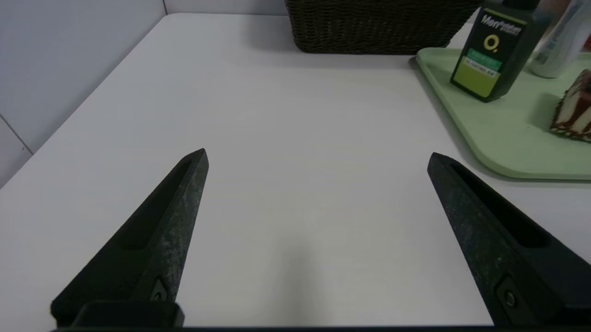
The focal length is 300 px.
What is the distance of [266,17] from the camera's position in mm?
564

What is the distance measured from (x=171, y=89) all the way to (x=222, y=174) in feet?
0.562

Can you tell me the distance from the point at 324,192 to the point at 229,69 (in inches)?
9.91

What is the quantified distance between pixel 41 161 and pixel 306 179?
0.248m

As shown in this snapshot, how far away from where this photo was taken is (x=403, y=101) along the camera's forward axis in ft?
1.193

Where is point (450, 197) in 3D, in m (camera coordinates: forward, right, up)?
(0.108, 0.057, -0.011)

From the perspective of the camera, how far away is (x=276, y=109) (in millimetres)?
344

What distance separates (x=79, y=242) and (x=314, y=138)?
21.8 cm

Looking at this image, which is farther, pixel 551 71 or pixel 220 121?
pixel 551 71

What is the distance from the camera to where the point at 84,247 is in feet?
0.699

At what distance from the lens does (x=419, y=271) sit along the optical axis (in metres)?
0.206

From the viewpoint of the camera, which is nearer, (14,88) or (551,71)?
(14,88)

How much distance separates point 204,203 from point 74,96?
23.8 centimetres

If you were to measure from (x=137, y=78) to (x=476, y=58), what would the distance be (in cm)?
42.7

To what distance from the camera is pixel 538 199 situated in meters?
0.255

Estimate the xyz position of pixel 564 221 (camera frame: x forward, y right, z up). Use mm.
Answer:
(240, 220, -44)

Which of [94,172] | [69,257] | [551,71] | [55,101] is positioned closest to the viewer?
[69,257]

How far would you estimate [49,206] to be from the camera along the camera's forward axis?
0.238 m

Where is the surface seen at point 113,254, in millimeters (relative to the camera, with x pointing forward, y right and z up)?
(72, -44, -21)

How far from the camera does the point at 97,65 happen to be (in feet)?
1.258

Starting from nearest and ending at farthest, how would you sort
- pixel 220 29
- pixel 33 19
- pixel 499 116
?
pixel 33 19 < pixel 499 116 < pixel 220 29

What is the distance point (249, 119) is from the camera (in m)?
0.330
